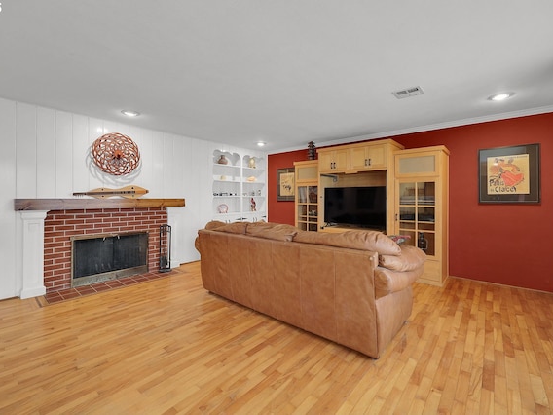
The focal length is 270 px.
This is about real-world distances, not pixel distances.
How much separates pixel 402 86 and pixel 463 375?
2521 mm

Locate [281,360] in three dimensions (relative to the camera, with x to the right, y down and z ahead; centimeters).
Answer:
(4, 114, 204)

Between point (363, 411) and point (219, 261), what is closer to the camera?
point (363, 411)

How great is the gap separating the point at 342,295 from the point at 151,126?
375 centimetres

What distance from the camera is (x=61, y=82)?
2.61 meters

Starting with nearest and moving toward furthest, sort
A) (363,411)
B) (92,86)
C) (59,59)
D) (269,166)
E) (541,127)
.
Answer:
(363,411)
(59,59)
(92,86)
(541,127)
(269,166)

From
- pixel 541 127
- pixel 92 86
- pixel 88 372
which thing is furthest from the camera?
pixel 541 127

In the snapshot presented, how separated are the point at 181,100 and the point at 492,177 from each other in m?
4.18

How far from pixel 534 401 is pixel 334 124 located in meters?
3.57

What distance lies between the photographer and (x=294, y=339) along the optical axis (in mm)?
2355

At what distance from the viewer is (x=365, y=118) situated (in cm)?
391

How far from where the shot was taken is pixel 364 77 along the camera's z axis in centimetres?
259

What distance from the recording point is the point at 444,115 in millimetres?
3790

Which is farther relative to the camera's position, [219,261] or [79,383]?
[219,261]

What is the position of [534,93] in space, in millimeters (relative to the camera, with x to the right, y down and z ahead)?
(2746, -1223, 3023)

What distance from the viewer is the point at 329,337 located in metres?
2.25

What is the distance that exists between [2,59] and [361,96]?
332cm

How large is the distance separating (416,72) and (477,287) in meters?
2.98

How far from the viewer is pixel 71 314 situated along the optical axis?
279cm

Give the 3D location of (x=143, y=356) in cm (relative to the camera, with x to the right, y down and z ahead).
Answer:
(-102, 114, 207)

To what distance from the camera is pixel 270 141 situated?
544cm

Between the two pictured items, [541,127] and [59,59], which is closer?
[59,59]

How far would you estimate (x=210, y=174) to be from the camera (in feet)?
17.6
